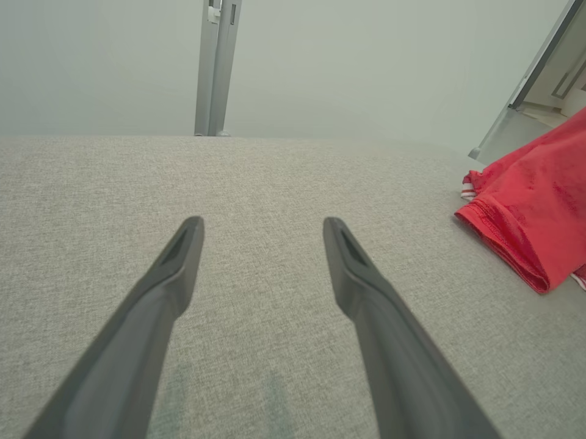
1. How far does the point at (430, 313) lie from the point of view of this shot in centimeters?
22.3cm
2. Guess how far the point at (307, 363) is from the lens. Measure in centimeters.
16.5cm
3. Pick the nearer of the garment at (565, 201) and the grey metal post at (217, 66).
the garment
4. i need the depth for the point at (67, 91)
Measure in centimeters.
45.1cm
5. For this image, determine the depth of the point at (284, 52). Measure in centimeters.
60.2cm
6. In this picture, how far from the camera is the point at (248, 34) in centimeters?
55.1cm
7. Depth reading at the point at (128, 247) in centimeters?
18.4cm
